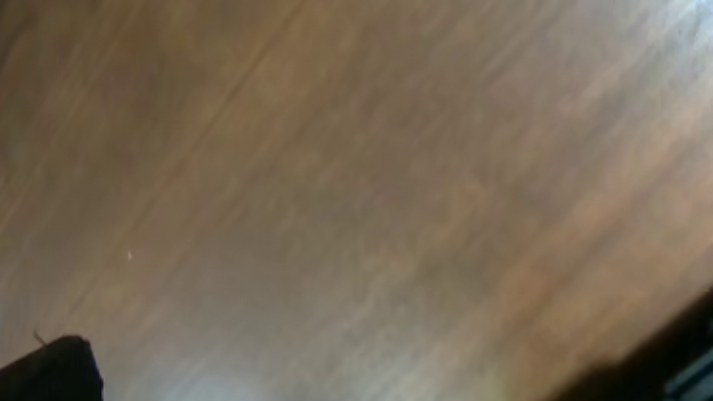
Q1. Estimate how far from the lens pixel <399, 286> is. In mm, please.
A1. 298 mm

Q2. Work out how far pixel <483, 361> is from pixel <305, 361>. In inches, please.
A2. 3.6 in

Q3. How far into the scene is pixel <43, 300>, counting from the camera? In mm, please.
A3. 303 mm

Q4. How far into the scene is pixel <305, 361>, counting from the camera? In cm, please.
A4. 32.5 cm

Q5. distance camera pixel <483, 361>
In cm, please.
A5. 32.5 cm

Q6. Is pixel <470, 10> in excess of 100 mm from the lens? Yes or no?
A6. yes

